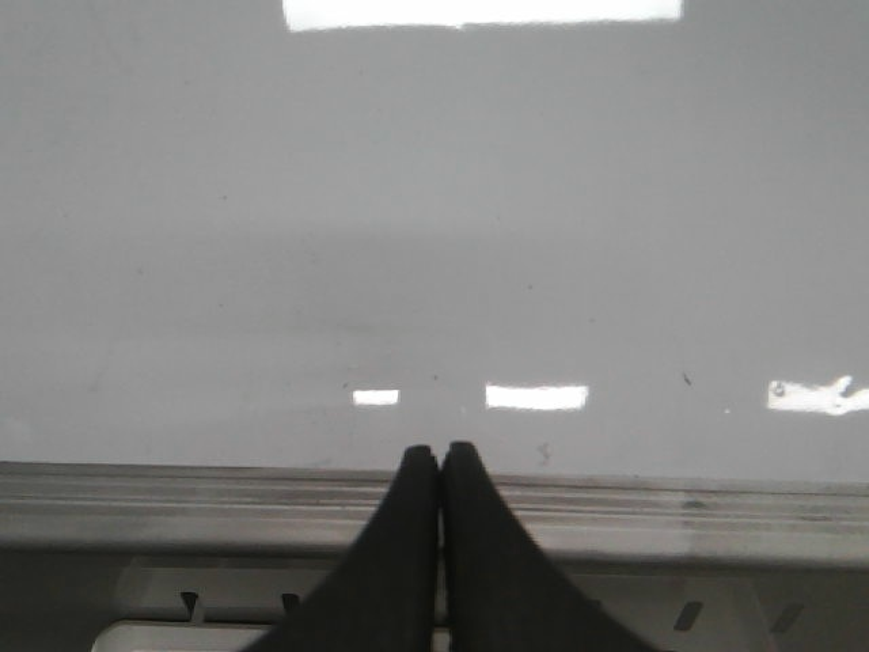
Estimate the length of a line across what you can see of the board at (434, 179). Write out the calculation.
True span ≈ 10.6 cm
Edges: (434, 30), (434, 447)
Apparent span = 447 − 30 = 417 px
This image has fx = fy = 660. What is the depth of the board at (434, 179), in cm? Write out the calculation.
Depth = focal length × true span ÷ apparent span = 660 × 10.6 ÷ 417 = 16.8 cm
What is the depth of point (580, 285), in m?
0.17
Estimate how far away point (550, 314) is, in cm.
16.8
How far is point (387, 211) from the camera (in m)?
0.17
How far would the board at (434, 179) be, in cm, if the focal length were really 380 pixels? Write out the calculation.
Depth = focal length × true span ÷ apparent span = 380 × 10.6 ÷ 417 = 9.7 cm
